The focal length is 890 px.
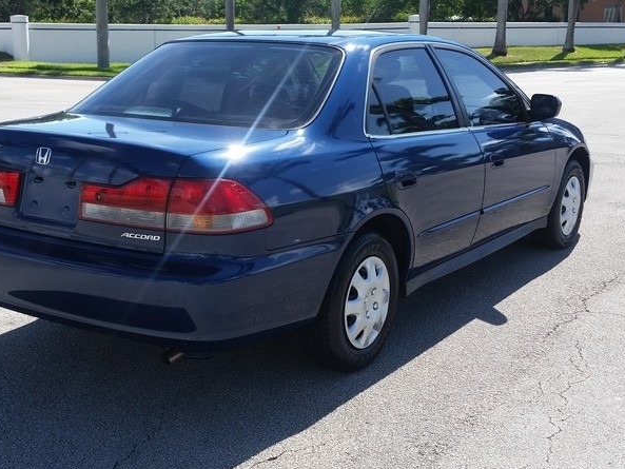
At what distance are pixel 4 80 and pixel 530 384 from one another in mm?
25726

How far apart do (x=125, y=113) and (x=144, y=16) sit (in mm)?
47511

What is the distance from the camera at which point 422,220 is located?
4.57 metres

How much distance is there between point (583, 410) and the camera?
13.1 ft

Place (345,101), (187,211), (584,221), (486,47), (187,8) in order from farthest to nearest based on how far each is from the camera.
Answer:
(187,8) → (486,47) → (584,221) → (345,101) → (187,211)

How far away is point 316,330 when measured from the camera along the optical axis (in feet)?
13.3

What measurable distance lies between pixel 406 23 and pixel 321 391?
36.9 metres

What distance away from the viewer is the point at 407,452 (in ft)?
11.7

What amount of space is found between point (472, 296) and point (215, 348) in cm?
243

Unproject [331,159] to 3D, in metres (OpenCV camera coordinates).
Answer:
(0.08, -0.33, 3.94)

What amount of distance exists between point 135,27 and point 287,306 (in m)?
36.3

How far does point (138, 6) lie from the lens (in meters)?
49.1

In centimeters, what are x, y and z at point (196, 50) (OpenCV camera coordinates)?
(-63, -100, 475)

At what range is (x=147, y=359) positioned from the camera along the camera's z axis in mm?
4359

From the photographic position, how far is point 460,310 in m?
5.26

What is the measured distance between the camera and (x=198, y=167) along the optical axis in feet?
11.3

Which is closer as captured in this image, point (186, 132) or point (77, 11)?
point (186, 132)

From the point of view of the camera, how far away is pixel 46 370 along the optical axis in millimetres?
4183

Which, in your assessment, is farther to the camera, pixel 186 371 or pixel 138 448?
pixel 186 371

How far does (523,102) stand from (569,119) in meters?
10.2

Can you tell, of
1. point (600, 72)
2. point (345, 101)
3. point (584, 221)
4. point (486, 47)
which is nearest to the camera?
point (345, 101)

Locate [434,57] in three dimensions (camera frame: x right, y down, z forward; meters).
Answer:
(0.70, -1.02, 5.13)

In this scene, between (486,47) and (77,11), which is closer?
(486,47)
